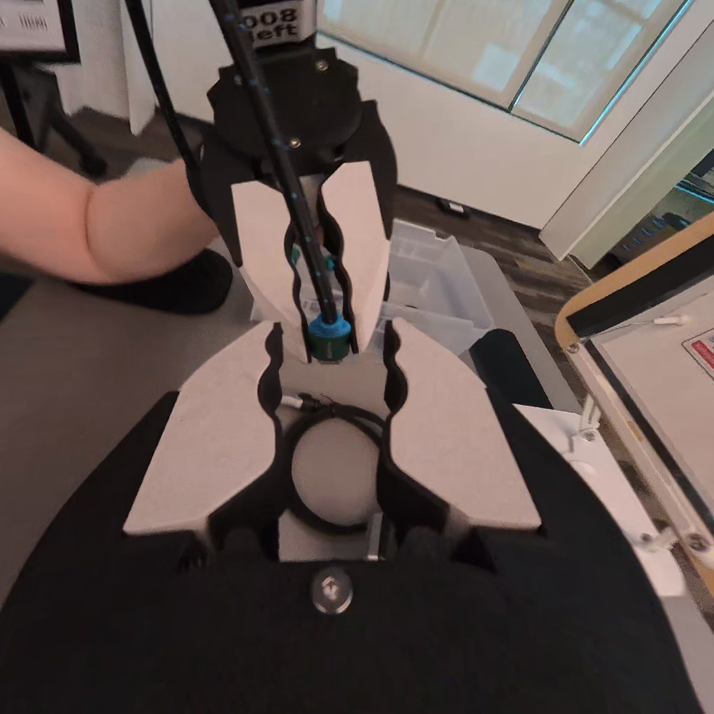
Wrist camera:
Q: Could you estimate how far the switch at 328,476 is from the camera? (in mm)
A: about 354 mm
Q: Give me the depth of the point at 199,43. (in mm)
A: about 2031 mm
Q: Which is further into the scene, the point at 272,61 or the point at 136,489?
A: the point at 272,61
